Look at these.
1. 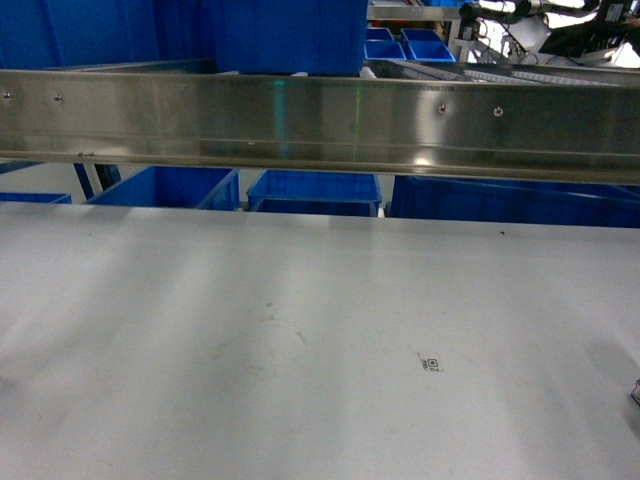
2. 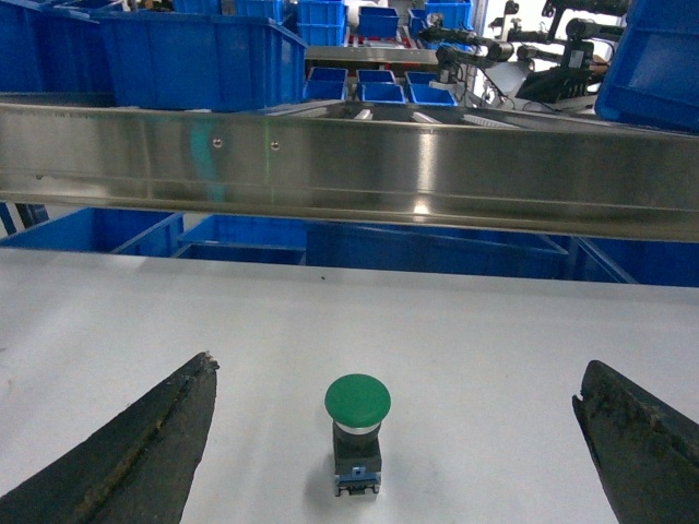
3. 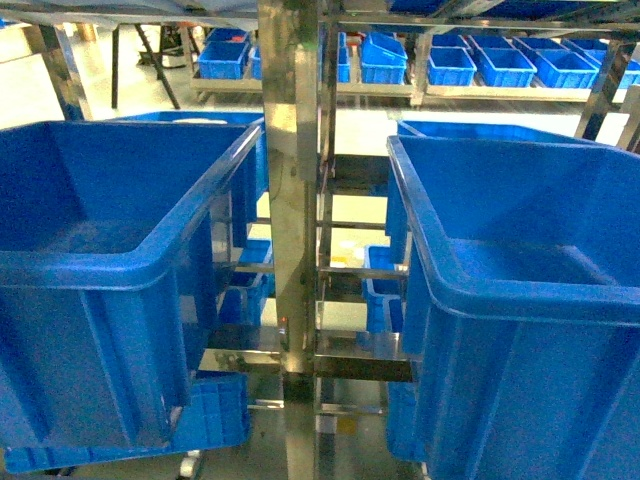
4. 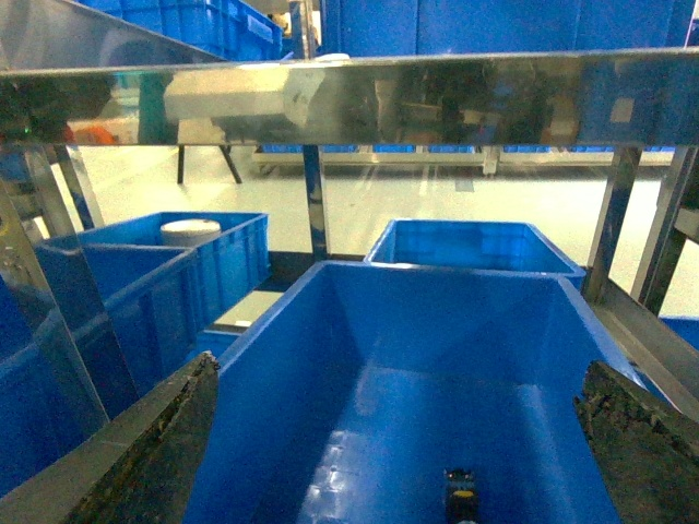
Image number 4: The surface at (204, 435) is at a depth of 9 centimetres.
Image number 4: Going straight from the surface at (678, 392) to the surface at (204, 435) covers 78 centimetres.
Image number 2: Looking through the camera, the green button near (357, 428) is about 24 centimetres away.
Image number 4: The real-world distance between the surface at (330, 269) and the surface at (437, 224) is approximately 46 centimetres.
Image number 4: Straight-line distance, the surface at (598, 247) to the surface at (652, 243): 10 centimetres.
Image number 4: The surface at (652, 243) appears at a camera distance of 90 centimetres.
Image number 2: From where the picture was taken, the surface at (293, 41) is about 100 centimetres away.
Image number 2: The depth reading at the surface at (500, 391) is 36 centimetres.
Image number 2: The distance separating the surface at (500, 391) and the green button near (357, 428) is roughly 17 centimetres.
